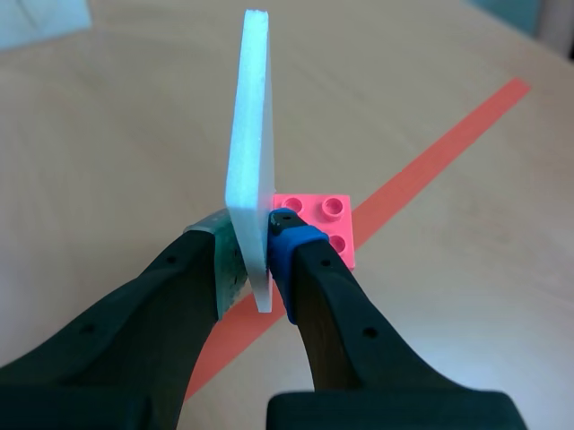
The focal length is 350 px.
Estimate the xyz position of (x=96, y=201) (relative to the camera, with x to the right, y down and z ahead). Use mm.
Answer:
(-114, -7, 202)

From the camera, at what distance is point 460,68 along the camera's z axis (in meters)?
0.36

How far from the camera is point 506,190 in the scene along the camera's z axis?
0.876 ft

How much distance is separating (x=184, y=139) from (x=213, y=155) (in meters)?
0.02

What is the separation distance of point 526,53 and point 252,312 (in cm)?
43.5

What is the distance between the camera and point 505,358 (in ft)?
0.63

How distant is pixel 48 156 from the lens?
0.21 m

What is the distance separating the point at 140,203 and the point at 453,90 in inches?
11.63

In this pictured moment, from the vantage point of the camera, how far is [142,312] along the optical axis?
7.0 centimetres

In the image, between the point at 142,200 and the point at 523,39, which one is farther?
the point at 523,39

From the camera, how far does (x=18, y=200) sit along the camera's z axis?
0.637 feet

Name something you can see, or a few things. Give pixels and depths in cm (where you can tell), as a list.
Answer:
- card [249, 161]: 7.4 cm
- pink brick [322, 221]

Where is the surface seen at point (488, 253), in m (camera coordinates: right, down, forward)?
(0.130, 0.026, 0.231)

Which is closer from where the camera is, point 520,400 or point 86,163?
point 520,400

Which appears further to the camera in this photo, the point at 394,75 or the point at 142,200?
the point at 394,75

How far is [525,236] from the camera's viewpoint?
24.4 cm

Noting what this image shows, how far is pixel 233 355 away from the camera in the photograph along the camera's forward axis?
169 mm
